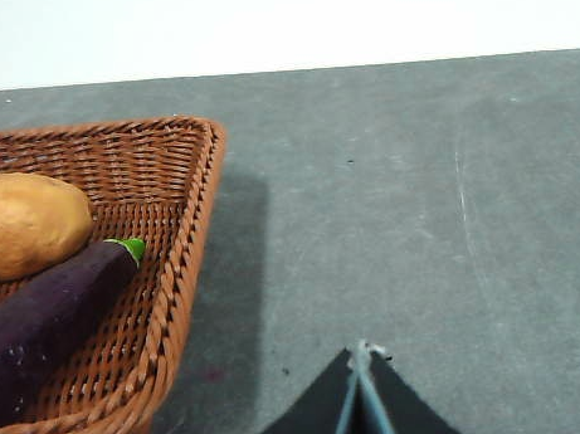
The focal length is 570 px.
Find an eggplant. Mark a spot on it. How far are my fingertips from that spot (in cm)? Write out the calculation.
Where the fingertips would meet: pixel (364, 360), depth ≈ 13.4 cm
Eggplant: pixel (9, 350), depth ≈ 24.5 cm
Forward = object depth − fingertip depth = 24.5 − 13.4 = 11.1 cm
Right of the fingertips ≈ -15.3 cm
Down from the fingertips ≈ 1.7 cm
Distance = √(forward² + right² + down²) = √(11.1² + (-15.3)² + 1.7²) = 19.0 cm
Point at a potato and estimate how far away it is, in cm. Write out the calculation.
Location: (20, 222)
Edge pixels: (22, 174), (22, 276)
Size in pixels = 276 − 174 = 102 px
Real size ≈ 5.9 cm
Distance = focal length × real size / size in pixels = 570 × 5.9 / 102 = 33.0 cm
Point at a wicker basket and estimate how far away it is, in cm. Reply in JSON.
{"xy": [149, 174], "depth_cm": 41.4}
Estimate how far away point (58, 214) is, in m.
0.330
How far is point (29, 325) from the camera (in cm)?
25.9
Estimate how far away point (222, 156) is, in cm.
37.2
